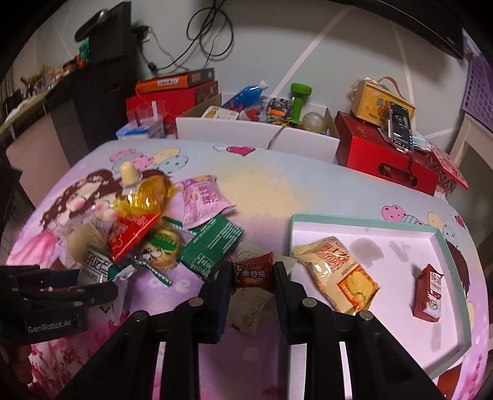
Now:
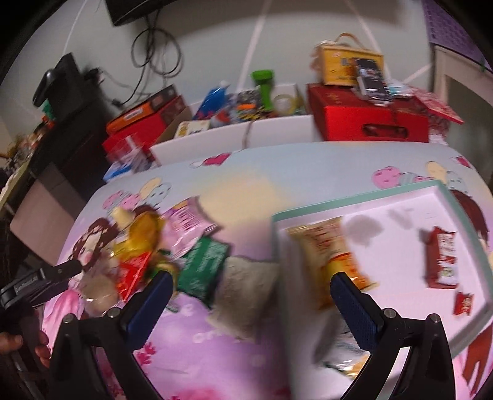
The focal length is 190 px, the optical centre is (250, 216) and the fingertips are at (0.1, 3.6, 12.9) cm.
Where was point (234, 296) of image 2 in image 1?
[242, 282]
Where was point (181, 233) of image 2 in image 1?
[197, 205]
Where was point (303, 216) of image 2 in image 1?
[318, 224]
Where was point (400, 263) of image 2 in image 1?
[393, 289]
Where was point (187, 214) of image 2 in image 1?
[208, 189]
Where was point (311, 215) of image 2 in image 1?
[326, 225]
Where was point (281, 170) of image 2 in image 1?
[301, 178]
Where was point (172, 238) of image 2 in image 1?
[182, 209]
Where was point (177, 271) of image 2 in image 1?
[180, 242]
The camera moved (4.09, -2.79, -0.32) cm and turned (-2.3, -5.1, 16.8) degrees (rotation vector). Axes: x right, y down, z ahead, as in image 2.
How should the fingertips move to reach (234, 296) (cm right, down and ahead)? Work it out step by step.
Same point in image 1: (242, 282)
Lens distortion: small
Corrected for the turn = (242, 282) rotated by (2.3, 5.1, -16.8) degrees = (277, 271)
Shift in x = 277 - 234 = 43 px
Pixels from centre = 277 - 250 = 27 px
Depth = (focal length * move right - pixels from centre * move ahead) / shift = (190 * 4.09 - 27 * (-0.32)) / 43 = (777.1 - (-8.64)) / 43 = 785.74 / 43 = 18.3 cm
Right of the camera ~ -1.6 cm
Down from the camera ~ 8.3 cm
Offset = (right, down, depth) - fingertips = (-1.6, 8.3, 18.3) - (0.1, 3.6, 12.9) = (-1.7, 4.7, 5.4) cm
Is that point where the fingertips would close? no
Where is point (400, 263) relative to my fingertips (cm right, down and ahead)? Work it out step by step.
Same point in image 1: (393, 289)
Lens distortion: too large to triangulate
Depth by eye ~ 16.5 cm
Right of the camera ~ 17.6 cm
Down from the camera ~ 5.5 cm
Offset = (right, down, depth) - fingertips = (17.6, 5.5, 16.5) - (0.1, 3.6, 12.9) = (17.5, 1.9, 3.6) cm
Is that point where the fingertips would close? no
